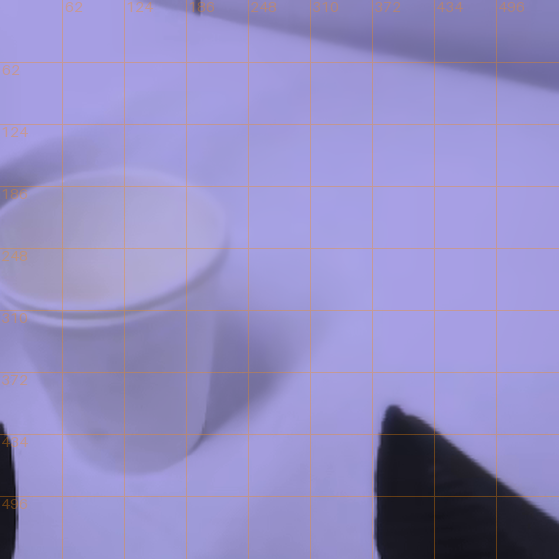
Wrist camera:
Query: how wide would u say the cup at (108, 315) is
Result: 6.8 cm.
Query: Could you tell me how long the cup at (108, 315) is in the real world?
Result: 9.7 cm.
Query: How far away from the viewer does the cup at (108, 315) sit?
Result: 19.2 cm.
